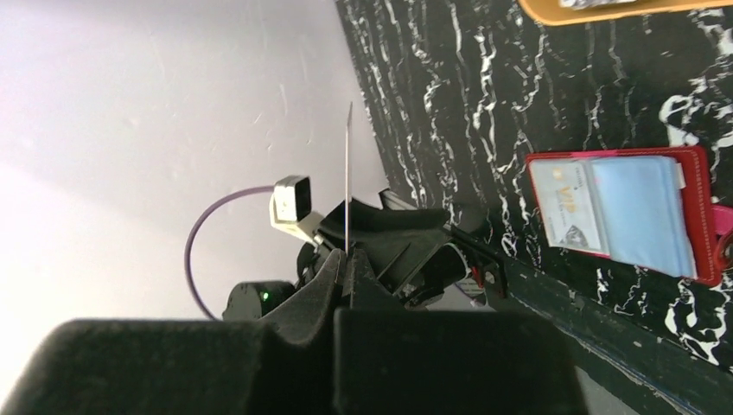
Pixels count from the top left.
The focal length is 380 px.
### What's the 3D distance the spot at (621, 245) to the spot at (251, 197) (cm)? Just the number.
63.9

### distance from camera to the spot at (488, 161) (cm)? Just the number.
46.0

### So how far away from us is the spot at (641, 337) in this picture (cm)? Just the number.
35.4

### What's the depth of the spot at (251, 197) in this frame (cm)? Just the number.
76.4

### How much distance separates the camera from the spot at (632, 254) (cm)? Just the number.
30.9

